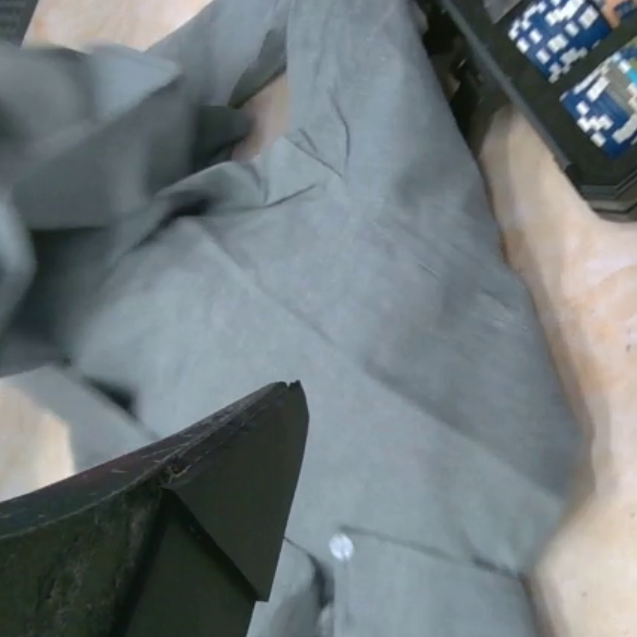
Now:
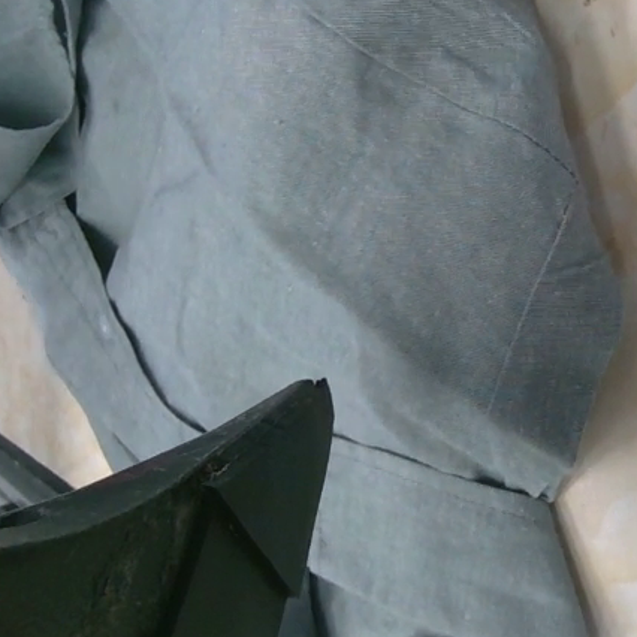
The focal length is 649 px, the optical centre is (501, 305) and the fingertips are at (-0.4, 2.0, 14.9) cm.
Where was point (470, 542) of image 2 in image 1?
[471, 608]
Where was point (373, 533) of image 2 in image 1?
[392, 606]
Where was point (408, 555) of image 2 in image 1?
[421, 621]
